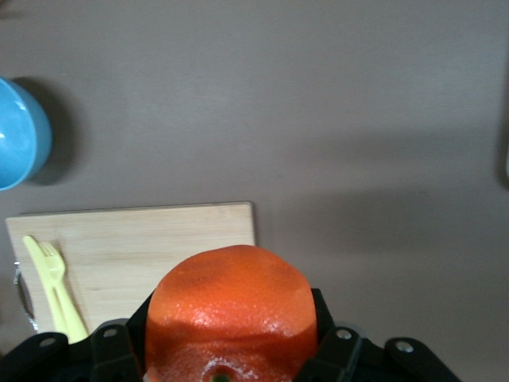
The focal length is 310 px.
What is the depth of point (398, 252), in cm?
37.6
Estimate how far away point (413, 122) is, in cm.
34.1
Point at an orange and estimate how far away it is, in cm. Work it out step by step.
Position in the image: (232, 316)
Endpoints: (148, 313), (315, 313)
Size in the image = 315 − 148 = 167 px
Real size ≈ 6.5 cm
Depth = focal length × real size / size in the image = 310 × 6.5 / 167 = 12.1 cm
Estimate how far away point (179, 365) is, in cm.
10.7
